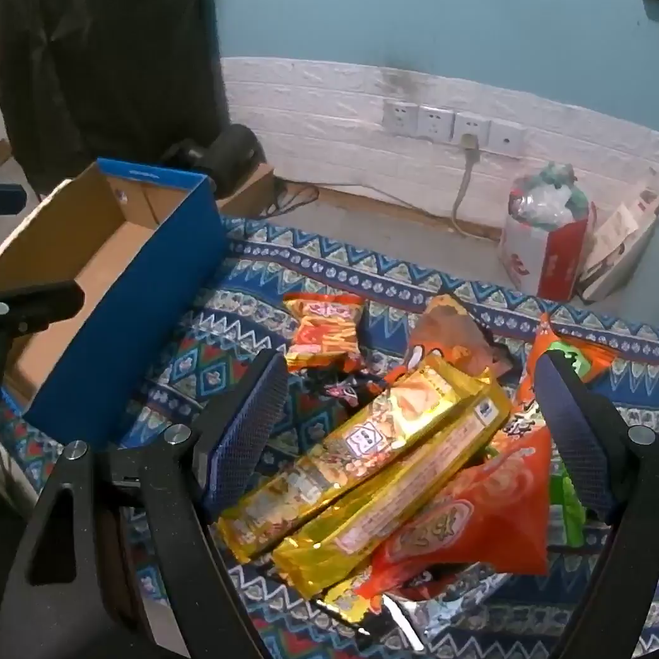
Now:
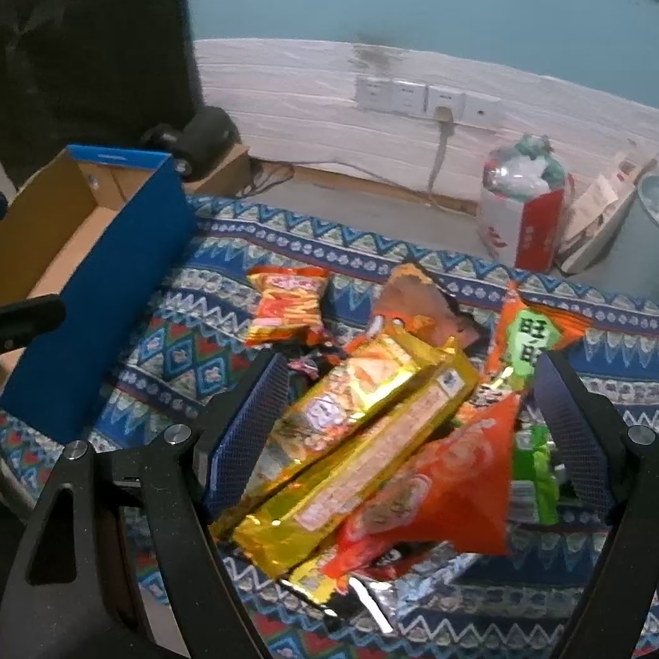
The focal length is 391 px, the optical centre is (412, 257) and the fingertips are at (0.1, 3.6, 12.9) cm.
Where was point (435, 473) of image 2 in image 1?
[477, 499]
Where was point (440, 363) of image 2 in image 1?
[478, 393]
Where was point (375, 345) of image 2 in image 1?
[417, 375]
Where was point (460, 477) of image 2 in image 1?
[501, 503]
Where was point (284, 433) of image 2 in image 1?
[324, 458]
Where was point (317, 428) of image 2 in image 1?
[358, 454]
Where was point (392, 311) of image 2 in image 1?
[429, 341]
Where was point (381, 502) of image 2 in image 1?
[421, 526]
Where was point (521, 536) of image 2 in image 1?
[546, 557]
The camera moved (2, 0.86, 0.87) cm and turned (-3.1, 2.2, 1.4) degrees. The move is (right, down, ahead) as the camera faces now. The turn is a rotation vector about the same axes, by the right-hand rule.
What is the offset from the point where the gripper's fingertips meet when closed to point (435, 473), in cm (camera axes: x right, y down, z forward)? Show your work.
Match in image 1: (477, 499)
Lens distortion: too large to triangulate
Depth ≈ 18.3 cm
Right of the camera ≈ 1.2 cm
Down from the camera ≈ 11.4 cm
Offset = (right, down, depth) - fingertips = (1.2, 11.4, 18.3) - (0.1, 3.6, 12.9) = (1.1, 7.8, 5.4) cm
Between the fingers? no
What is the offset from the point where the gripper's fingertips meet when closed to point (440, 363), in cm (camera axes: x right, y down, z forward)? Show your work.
Match in image 1: (478, 393)
Lens distortion: too large to triangulate
Depth ≈ 25.8 cm
Right of the camera ≈ 1.9 cm
Down from the camera ≈ 7.2 cm
Offset = (right, down, depth) - fingertips = (1.9, 7.2, 25.8) - (0.1, 3.6, 12.9) = (1.8, 3.6, 12.9) cm
Between the fingers? no
